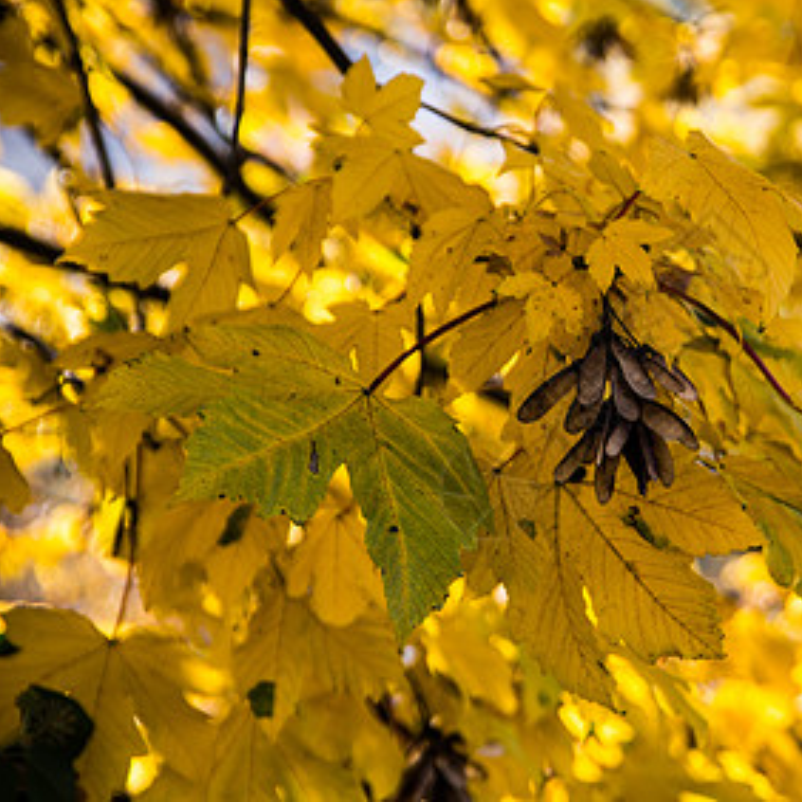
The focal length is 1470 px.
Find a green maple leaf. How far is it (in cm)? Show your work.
Pixel: (325, 433)
Edges: (163, 359), (470, 544)
Size in pixels = sqrt((470 - 163)^2 + (544 - 359)^2) = 358 px
Real size ≈ 12.0 cm
Distance from the camera = focal length * real size / size in pixels = 1470 * 12.0 / 358 = 49.3 cm
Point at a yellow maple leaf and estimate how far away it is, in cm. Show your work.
Pixel: (169, 246)
Edges: (86, 226), (248, 271)
Size in pixels = sqrt((248 - 86)^2 + (271 - 226)^2) = 168 px
Real size ≈ 7.1 cm
Distance from the camera = focal length * real size / size in pixels = 1470 * 7.1 / 168 = 62.1 cm
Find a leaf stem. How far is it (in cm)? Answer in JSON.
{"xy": [738, 339], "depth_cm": 56.3}
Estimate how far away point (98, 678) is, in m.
0.61
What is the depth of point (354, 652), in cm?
66.0
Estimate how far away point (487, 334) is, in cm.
55.5
